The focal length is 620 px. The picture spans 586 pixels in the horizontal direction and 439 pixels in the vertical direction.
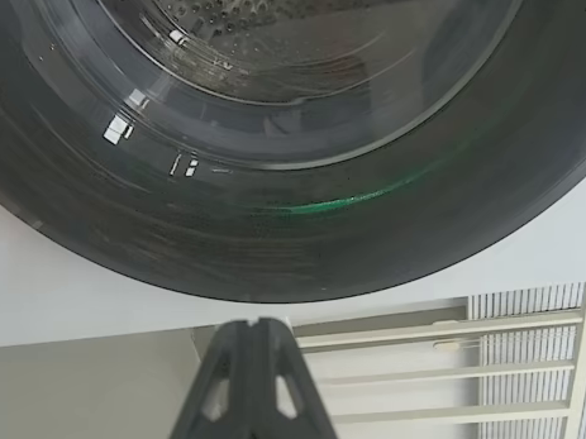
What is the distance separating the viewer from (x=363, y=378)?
5.770ft

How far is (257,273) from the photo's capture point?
1.492 feet

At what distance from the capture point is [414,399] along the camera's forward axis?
5.904 feet

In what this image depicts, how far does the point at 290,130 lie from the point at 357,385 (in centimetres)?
144.6

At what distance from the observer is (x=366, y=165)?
0.446m

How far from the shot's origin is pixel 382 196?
0.448 meters

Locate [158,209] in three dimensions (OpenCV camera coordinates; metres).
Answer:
(-0.097, -0.007, 0.443)

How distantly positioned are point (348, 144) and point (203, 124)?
0.344 feet

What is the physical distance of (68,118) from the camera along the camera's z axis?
15.94 inches

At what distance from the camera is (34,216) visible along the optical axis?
41.4 centimetres

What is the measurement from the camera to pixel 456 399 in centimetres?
179.3

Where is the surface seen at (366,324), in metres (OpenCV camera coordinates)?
(0.199, 0.286, 1.660)

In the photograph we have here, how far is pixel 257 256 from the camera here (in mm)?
455

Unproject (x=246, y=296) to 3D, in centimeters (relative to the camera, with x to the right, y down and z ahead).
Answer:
(-3.5, 5.8, 45.6)

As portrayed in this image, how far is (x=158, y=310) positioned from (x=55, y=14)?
225mm
